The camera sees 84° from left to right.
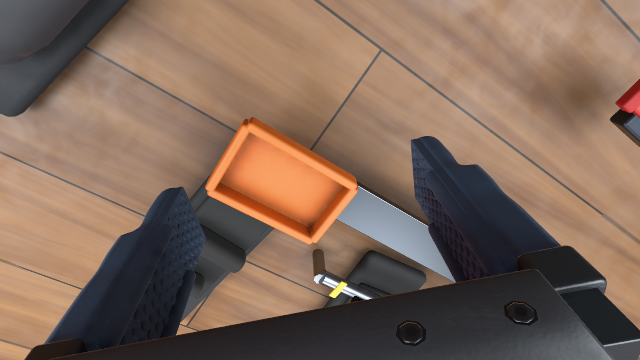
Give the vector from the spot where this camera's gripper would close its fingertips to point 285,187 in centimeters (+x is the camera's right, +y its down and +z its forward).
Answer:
(-2.3, 0.2, 16.5)

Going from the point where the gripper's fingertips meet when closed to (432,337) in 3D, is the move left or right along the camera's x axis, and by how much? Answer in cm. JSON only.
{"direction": "right", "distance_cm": 2.5}

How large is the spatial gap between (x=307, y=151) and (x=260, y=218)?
7.3cm

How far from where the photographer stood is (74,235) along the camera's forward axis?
0.396 metres

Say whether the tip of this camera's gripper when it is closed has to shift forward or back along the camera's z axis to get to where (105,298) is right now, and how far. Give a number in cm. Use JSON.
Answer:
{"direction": "back", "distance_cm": 5.9}

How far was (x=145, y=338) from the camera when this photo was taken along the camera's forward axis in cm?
10.2

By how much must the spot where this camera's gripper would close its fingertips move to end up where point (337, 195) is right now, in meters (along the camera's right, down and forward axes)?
(0.023, 0.009, 0.168)

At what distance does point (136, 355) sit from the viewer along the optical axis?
0.065m

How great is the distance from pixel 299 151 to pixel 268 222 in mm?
73

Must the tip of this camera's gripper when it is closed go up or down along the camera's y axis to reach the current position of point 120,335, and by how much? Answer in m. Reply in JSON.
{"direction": "down", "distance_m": 0.034}

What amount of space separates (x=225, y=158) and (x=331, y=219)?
0.106 meters

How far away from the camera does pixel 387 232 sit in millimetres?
381

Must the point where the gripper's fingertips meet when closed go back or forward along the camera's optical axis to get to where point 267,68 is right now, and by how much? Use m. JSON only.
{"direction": "forward", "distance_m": 0.170}

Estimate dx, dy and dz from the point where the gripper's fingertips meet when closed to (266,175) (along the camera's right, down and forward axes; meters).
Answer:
(-0.039, -0.009, 0.158)

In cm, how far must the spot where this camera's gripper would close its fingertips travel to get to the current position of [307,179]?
16.3

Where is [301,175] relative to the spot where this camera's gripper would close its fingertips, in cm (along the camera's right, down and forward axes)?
(-0.9, -0.9, 16.0)

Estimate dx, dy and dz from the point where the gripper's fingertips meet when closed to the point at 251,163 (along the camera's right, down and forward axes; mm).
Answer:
(-51, -19, 152)

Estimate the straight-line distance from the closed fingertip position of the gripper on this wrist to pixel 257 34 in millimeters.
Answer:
209

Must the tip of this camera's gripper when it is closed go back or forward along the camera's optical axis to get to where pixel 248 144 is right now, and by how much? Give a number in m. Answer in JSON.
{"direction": "forward", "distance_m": 0.143}

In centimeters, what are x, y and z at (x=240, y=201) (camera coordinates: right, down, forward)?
(-6.8, 1.8, 30.6)
